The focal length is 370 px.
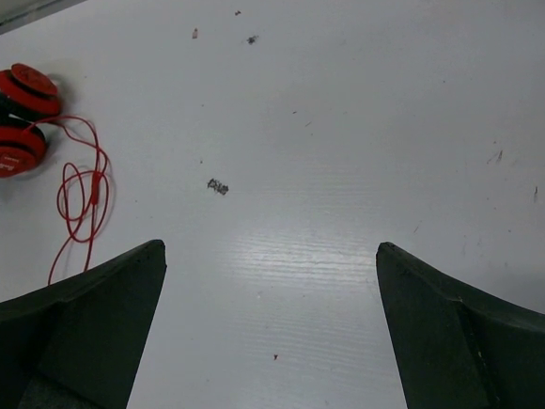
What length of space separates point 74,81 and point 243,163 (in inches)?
13.79

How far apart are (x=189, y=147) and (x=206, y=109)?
4.7 centimetres

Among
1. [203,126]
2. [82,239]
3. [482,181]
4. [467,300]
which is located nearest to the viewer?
[467,300]

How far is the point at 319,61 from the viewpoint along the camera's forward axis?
36.3 centimetres

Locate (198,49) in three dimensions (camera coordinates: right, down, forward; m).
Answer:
(-0.089, -0.187, 0.445)

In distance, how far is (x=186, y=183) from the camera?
41.7 cm

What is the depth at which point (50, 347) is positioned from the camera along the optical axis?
3.09 inches

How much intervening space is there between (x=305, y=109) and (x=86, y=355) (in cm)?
30.9

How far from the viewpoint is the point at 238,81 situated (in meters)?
0.41

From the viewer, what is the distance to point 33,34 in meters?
0.65

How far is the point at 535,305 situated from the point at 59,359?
285 mm

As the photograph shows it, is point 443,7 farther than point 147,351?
No

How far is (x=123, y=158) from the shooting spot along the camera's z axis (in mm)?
475

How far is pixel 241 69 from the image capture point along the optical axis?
0.41 meters

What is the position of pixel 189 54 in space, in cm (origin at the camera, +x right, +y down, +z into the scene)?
(-10.2, -18.4, 45.2)

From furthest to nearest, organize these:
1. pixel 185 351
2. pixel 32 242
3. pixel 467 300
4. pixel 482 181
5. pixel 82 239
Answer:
pixel 32 242
pixel 82 239
pixel 185 351
pixel 482 181
pixel 467 300

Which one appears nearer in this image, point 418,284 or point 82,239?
point 418,284

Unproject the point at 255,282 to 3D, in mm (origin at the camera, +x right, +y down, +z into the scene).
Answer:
(-16, 75, 355)

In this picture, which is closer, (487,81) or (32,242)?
(487,81)

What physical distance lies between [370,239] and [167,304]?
230mm

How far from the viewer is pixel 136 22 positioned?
0.51 m

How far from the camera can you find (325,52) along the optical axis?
0.36 m

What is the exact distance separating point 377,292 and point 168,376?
0.774 feet
